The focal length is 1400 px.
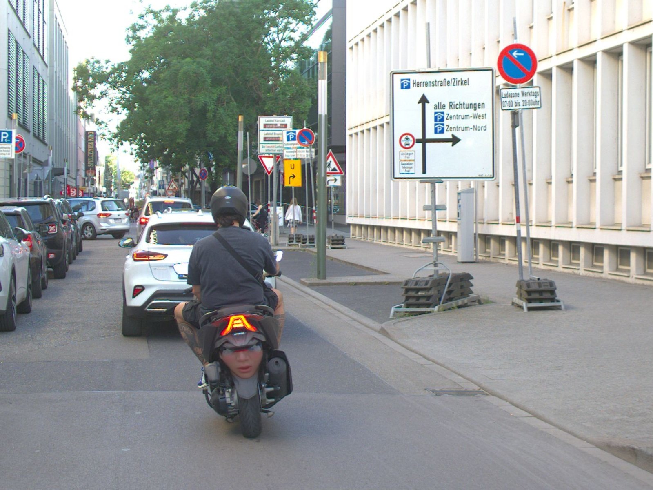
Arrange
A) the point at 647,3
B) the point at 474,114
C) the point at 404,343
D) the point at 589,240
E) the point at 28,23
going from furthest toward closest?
1. the point at 28,23
2. the point at 589,240
3. the point at 647,3
4. the point at 474,114
5. the point at 404,343

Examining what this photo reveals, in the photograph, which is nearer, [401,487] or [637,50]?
[401,487]

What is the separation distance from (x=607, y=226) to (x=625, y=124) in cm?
175

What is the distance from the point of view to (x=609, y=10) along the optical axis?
2449 cm

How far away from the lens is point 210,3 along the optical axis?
218 feet

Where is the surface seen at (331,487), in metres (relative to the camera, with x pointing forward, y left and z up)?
(7.93, -0.03, -1.37)

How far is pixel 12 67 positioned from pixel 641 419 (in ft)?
189

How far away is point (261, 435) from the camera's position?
8.95m

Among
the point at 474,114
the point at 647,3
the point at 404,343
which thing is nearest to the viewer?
the point at 404,343

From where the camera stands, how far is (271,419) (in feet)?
30.0

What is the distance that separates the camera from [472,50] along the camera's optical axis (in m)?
34.1

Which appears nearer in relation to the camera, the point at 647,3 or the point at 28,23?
the point at 647,3

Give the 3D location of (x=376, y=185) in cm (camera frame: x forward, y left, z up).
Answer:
(4951, -178, 208)

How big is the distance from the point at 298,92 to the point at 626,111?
41.7 metres

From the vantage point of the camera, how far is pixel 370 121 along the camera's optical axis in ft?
166

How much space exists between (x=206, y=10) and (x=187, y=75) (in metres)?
4.16

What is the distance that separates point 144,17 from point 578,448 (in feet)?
211

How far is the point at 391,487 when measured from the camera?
7954 millimetres

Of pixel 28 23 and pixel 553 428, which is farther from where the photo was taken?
pixel 28 23

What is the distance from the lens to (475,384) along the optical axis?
12966 mm

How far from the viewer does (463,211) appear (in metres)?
35.4

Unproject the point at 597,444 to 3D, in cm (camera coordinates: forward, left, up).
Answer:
(967, -188, -137)

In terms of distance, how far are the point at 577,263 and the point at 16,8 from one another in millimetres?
44515
